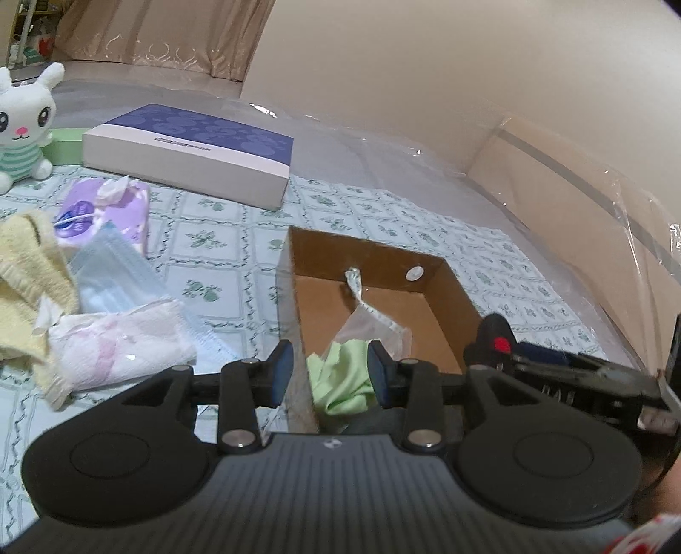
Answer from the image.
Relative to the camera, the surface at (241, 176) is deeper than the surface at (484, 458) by 0.39 m.
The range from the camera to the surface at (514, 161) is 1.30 m.
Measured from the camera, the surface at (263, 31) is 0.93 m away.
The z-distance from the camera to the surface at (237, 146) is 0.48 m.
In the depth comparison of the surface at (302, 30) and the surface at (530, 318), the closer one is the surface at (530, 318).
